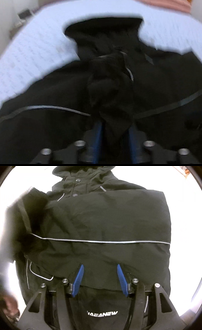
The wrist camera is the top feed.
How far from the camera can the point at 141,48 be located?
0.31m

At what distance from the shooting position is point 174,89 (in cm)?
21.2

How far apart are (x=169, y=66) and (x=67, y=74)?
0.820 ft

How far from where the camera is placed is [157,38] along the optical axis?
38.3 cm

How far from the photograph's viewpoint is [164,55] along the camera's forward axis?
285 mm

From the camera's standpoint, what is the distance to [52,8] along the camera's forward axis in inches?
33.29

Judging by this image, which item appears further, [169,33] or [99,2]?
[99,2]

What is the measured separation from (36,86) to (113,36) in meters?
0.28

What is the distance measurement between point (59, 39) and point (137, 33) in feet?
0.93

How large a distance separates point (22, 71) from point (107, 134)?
0.34 m

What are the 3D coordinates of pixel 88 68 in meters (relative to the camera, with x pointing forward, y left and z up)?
(0.273, 0.030, 0.033)

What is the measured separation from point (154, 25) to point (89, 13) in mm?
366

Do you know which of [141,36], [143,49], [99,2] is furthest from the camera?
[99,2]

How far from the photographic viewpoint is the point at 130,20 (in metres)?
0.36

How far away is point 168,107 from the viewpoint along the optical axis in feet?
0.64

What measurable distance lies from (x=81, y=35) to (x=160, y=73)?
10.82 inches

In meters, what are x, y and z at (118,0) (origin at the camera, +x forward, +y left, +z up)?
(0.876, -0.136, 0.773)

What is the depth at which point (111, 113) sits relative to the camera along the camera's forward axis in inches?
4.03

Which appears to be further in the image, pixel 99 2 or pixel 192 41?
pixel 99 2

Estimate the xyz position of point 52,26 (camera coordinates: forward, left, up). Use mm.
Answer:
(512, 261, 295)

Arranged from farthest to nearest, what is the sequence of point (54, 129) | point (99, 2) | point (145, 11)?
1. point (99, 2)
2. point (145, 11)
3. point (54, 129)

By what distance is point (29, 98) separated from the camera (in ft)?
0.73

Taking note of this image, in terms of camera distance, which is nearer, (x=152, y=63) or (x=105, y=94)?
(x=105, y=94)
